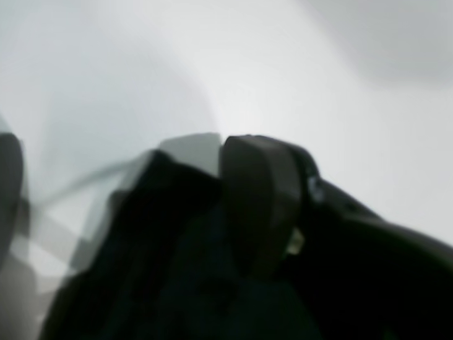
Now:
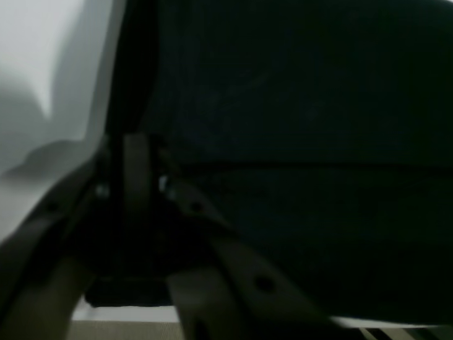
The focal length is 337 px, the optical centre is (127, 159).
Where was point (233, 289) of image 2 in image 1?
on the gripper
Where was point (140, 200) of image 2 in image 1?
moved
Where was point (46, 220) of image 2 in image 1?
on the gripper
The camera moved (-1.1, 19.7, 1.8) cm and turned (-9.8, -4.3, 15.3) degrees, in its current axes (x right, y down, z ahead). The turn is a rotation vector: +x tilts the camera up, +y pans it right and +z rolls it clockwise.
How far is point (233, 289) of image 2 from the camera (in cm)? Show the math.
Same point in image 1: it moves with the camera, so can't triangulate
Depth by eye ≈ 6.1 cm
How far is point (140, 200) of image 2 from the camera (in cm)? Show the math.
Same point in image 1: it moved, so can't triangulate
Depth by eye ≈ 9.6 cm
